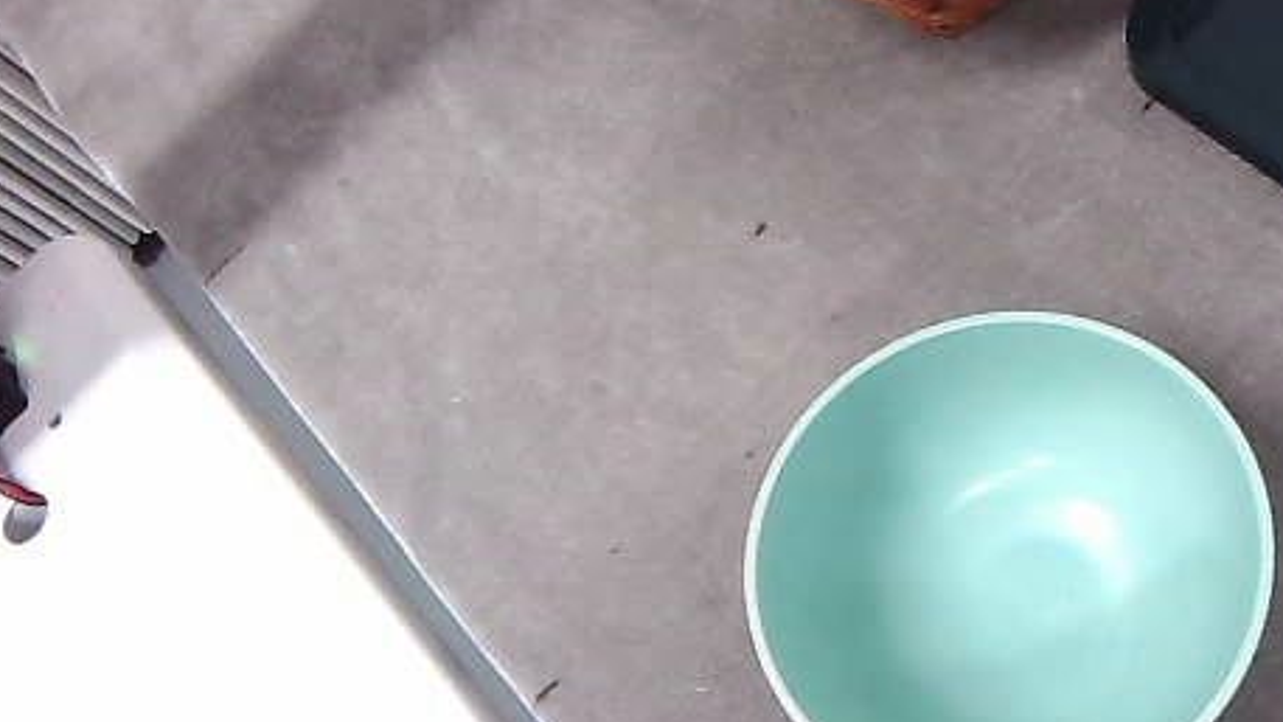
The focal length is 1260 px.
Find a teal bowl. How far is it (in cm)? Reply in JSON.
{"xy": [1012, 560], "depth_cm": 33.8}
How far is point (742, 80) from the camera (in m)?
0.424
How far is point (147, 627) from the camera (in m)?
0.424
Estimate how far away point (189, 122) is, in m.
0.501
